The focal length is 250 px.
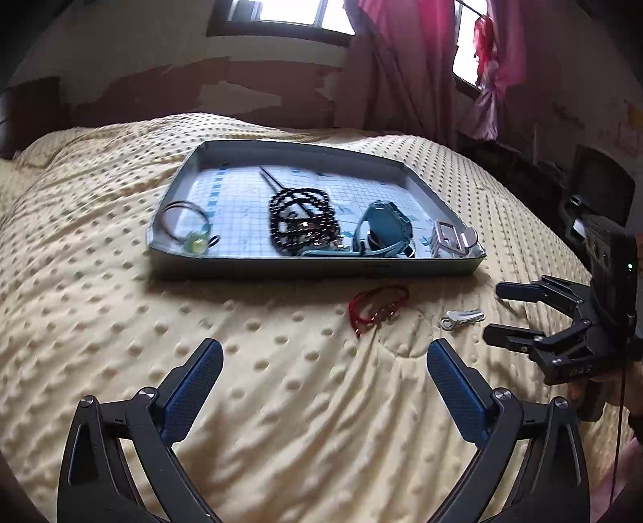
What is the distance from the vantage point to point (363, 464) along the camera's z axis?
103 mm

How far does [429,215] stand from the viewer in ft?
1.138

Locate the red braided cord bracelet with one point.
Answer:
(377, 307)

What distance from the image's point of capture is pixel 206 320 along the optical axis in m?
0.141

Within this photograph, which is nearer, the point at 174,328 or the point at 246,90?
the point at 174,328

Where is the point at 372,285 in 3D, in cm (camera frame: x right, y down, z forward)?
(4.2, 1.2, 20.6)

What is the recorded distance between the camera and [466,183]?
1.492 feet

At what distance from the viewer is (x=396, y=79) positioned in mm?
840

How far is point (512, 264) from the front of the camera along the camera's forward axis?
0.270 metres

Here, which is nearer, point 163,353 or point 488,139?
point 163,353

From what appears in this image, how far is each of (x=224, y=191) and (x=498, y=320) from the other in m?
0.326

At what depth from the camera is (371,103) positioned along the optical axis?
903mm

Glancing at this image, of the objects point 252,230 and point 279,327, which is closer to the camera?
point 279,327

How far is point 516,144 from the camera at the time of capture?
108.8 cm

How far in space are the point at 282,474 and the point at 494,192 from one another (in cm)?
62.2

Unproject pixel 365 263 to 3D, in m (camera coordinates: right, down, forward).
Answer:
(0.034, -0.006, 0.194)

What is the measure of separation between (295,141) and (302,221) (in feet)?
1.894

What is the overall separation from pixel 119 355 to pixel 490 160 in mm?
1447
